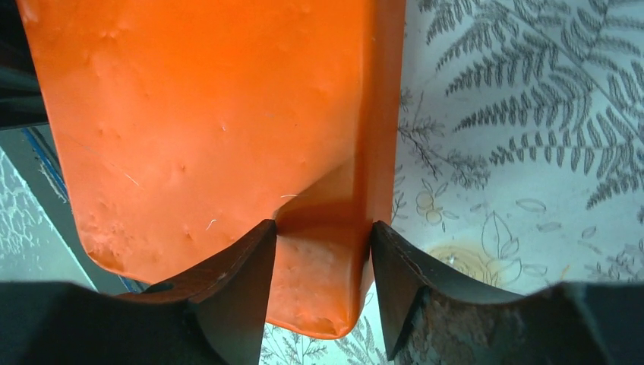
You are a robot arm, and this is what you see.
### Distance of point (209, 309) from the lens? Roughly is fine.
roughly 64 millimetres

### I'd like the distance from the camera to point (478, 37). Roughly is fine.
roughly 145 millimetres

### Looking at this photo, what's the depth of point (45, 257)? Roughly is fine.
roughly 397 millimetres

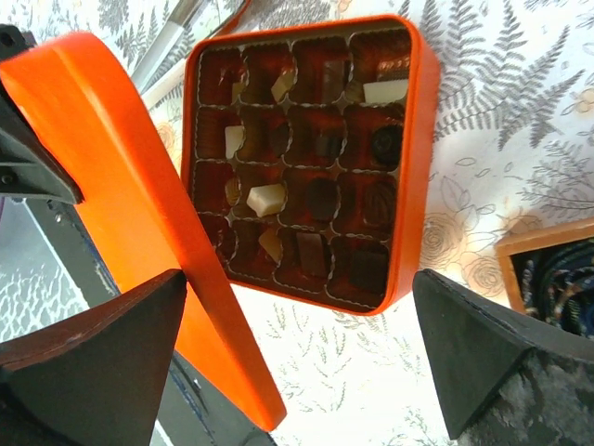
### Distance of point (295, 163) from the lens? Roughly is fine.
roughly 293 millimetres

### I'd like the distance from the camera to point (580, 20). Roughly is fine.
roughly 233 millimetres

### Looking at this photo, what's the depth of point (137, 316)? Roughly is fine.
roughly 107 millimetres

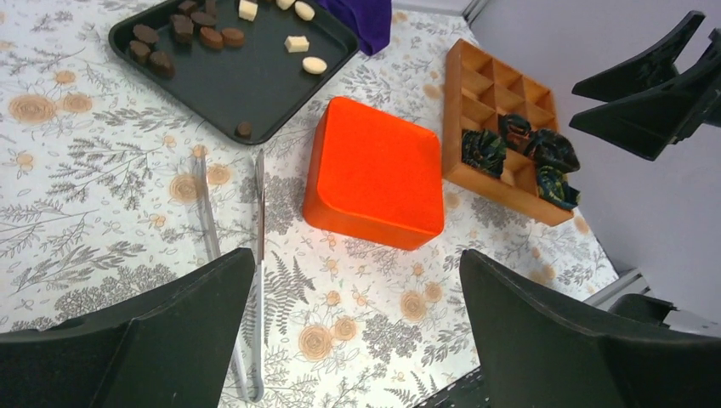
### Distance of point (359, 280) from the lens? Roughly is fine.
roughly 482 millimetres

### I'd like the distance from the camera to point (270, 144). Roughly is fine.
roughly 516 millimetres

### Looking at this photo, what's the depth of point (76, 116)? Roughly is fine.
roughly 420 millimetres

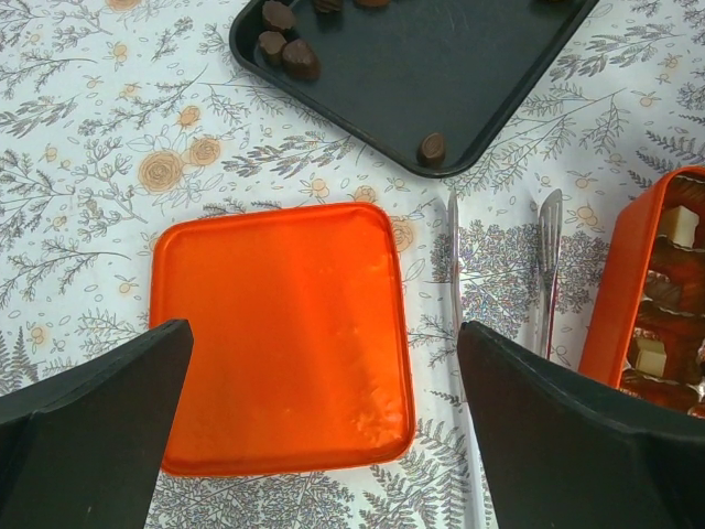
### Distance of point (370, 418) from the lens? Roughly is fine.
roughly 324 millimetres

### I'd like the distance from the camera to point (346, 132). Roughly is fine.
roughly 392 millimetres

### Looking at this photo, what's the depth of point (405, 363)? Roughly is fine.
roughly 332 millimetres

